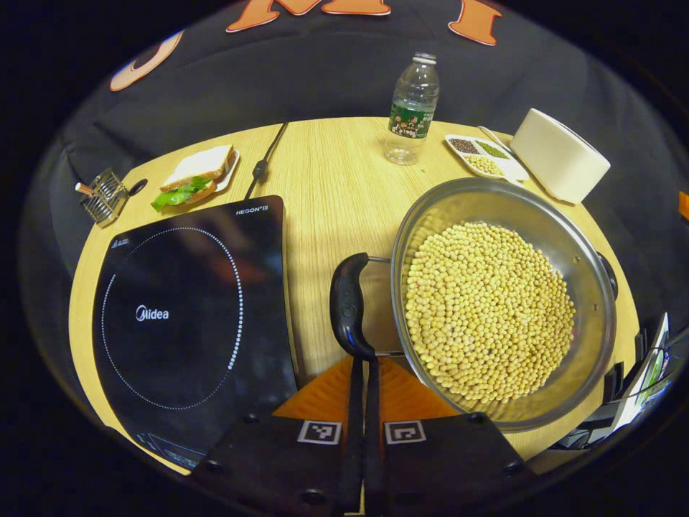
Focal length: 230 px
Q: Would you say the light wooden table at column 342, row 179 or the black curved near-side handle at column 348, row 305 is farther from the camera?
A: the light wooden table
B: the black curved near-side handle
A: A
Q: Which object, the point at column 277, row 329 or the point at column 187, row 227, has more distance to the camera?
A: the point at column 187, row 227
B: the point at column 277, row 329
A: A
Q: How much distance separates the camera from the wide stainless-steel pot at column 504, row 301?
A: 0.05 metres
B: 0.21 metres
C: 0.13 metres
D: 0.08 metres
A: B
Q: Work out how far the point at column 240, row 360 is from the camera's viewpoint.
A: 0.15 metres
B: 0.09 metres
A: A
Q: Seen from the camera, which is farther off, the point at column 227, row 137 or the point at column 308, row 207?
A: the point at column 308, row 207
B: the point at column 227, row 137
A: B
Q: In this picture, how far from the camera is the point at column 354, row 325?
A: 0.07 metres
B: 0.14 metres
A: B
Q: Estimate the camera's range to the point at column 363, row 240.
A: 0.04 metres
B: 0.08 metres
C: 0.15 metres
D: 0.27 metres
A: D
